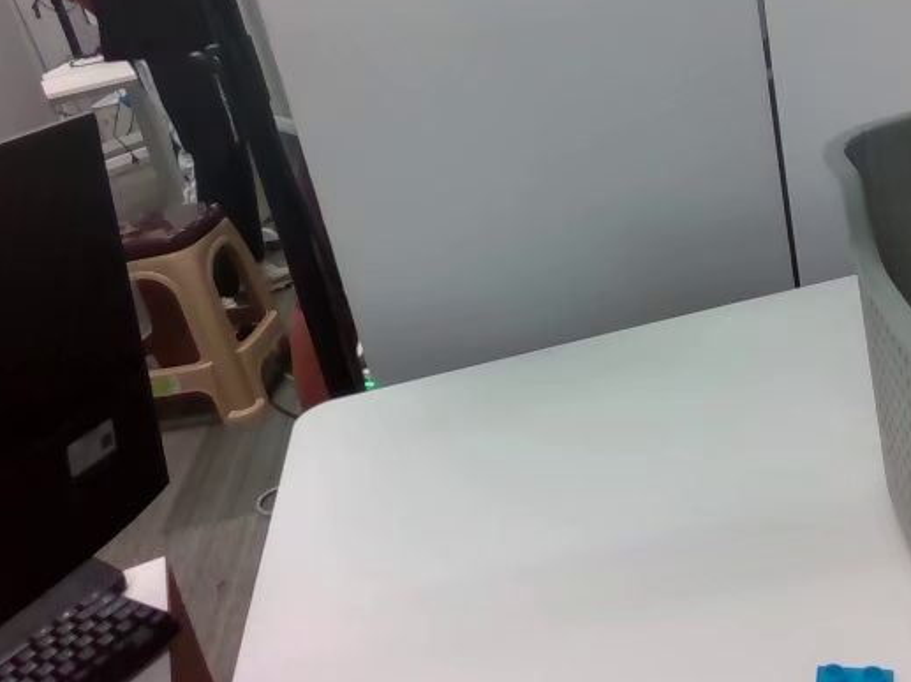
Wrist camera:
Prompt: Because of the dark monitor, which side of the frame is the risky lane, left or right?
Response: left

Prompt: Turning the image 90 degrees counterclockwise, in which half would the dark monitor land, bottom or top?
Response: bottom

